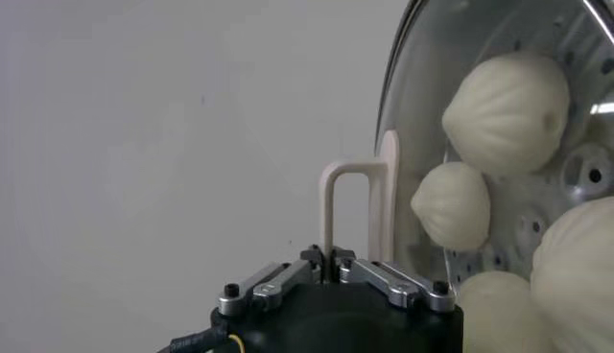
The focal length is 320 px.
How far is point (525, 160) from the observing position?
17.3 cm

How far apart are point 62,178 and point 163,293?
0.243 m

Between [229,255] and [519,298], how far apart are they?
420 millimetres

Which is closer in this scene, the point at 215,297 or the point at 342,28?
the point at 342,28

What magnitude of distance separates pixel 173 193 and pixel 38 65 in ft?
0.922

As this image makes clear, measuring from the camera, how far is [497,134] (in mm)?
172

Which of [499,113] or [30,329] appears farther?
[30,329]

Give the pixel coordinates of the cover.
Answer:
[388,192]

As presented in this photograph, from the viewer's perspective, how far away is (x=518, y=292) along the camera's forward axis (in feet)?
0.615

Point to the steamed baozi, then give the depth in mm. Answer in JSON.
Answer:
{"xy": [506, 99], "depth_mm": 167}

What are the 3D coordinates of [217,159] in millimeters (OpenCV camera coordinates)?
(-146, -31, 497)

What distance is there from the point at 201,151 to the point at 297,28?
9.46 inches

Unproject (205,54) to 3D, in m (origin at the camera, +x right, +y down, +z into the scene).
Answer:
(-0.160, -0.192, 0.482)

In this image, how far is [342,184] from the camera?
0.501m

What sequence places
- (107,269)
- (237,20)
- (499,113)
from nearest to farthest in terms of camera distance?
(499,113) < (237,20) < (107,269)

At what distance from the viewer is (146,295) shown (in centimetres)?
51.8

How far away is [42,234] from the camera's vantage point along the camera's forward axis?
0.503 m

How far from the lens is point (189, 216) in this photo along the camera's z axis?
0.506 meters

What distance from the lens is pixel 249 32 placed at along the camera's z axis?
47.9 cm
